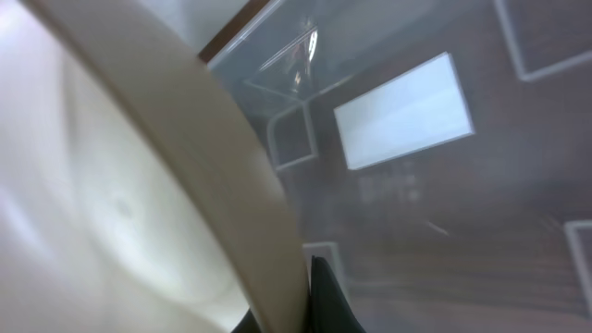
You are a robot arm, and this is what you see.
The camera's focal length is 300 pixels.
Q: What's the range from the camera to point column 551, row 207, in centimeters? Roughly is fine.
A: 21 centimeters
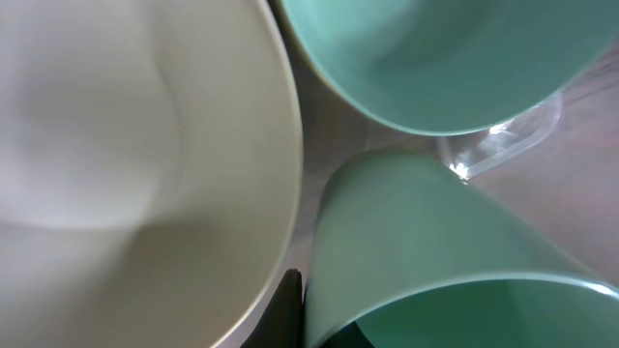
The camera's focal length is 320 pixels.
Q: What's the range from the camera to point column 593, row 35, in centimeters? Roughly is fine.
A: 10 centimeters
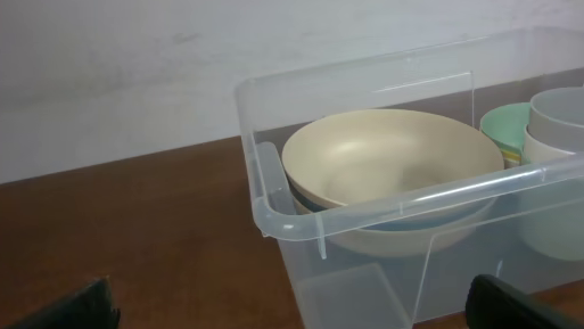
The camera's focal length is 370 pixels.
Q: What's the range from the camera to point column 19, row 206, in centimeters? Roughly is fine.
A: 52 centimeters
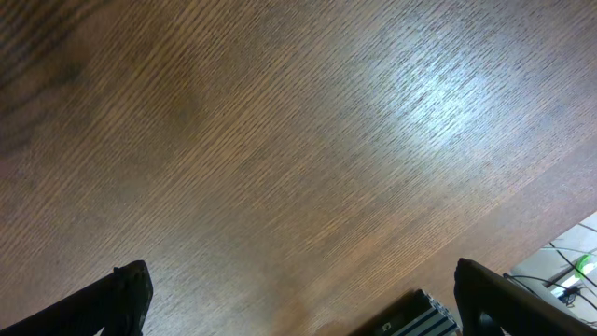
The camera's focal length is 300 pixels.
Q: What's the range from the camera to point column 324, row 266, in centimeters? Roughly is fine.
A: 26 centimeters
